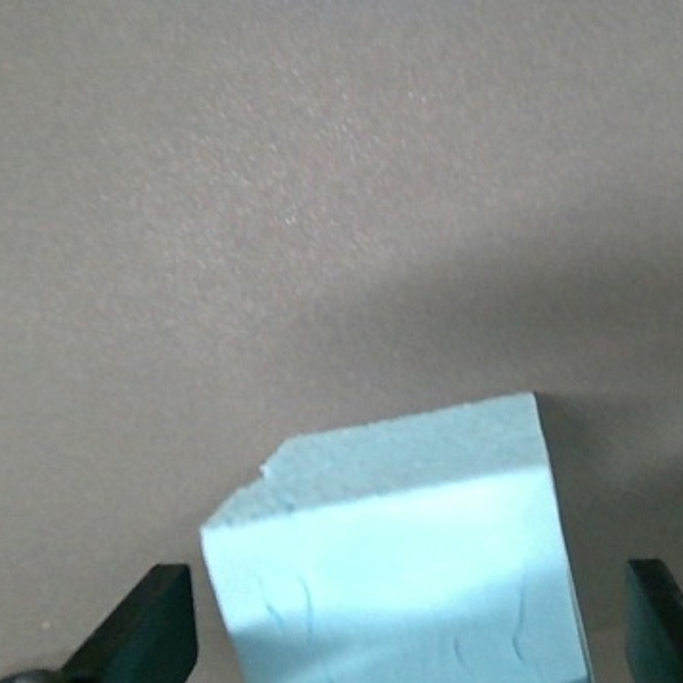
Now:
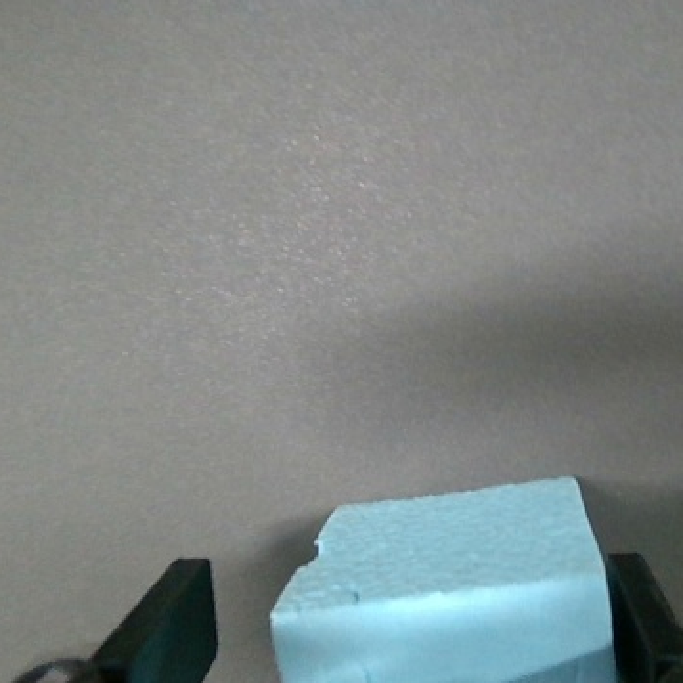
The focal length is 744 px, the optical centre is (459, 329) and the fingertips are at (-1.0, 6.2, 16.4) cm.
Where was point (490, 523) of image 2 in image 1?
[440, 436]
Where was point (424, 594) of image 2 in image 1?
[360, 497]
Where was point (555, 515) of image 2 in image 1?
[507, 423]
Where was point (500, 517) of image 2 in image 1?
[451, 430]
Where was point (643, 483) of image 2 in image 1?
[604, 394]
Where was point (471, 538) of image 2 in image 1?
[418, 450]
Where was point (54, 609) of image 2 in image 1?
[23, 613]
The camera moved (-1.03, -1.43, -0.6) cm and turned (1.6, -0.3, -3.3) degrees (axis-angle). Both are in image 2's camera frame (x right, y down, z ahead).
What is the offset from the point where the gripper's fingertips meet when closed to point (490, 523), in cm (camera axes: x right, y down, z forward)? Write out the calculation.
Match in image 1: (440, 436)
Lens distortion: small
Without the rotation = (440, 436) rotated by (-1.6, 0.3, 3.3) degrees = (437, 456)
Parallax in y = 456 - 523 = -67 px
Pixels from centre = 456 - 329 = 127 px
Depth = (focal length * move down - pixels from centre * move ahead) / parallax = (744 * (-1.43) - 127 * (-0.6)) / (-67) = (-1063.92 - (-76.2)) / (-67) = -987.72 / (-67) = 14.7 cm
Right of the camera = (x - centre x) * depth / focal length = (490 - 459) * 14.7 / 744 = 0.6 cm
Down from the camera = (y - centre y) * depth / focal length = (523 - 329) * 14.7 / 744 = 3.8 cm
Offset = (right, down, depth) - fingertips = (0.6, 3.8, 14.7) - (-1.0, 6.2, 16.4) = (1.6, -2.4, -1.7) cm
Would the fingertips close on that exact spot? no
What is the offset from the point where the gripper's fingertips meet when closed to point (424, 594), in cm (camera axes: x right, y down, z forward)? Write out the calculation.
Match in image 1: (360, 497)
Lens distortion: small
Without the rotation = (360, 497) rotated by (-1.6, 0.3, 3.3) degrees = (353, 513)
Parallax in y = 513 - 594 = -81 px
Pixels from centre = 513 - 329 = 184 px
Depth = (focal length * move down - pixels from centre * move ahead) / parallax = (744 * (-1.43) - 184 * (-0.6)) / (-81) = (-1063.92 - (-110.4)) / (-81) = -953.52 / (-81) = 11.8 cm
Right of the camera = (x - centre x) * depth / focal length = (424 - 459) * 11.8 / 744 = -0.6 cm
Down from the camera = (y - centre y) * depth / focal length = (594 - 329) * 11.8 / 744 = 4.2 cm
Offset = (right, down, depth) - fingertips = (-0.6, 4.2, 11.8) - (-1.0, 6.2, 16.4) = (0.4, -2.0, -4.6) cm
Would the fingertips close on that exact spot? no
